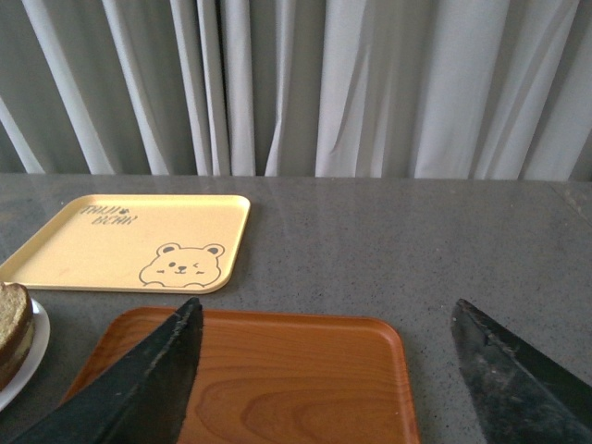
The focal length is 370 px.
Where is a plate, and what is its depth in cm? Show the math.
Position in the image: (107, 242)
Opposite edges: (26, 243), (239, 244)
Apparent span = √((239 − 26)² + (244 − 243)²) = 213 px
True span ≈ 30.5 cm
Distance = focal length × true span / apparent span = 370 × 30.5 / 213 = 53.0 cm
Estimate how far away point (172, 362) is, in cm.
7.8
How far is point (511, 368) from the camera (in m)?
0.074
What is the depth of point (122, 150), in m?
0.728
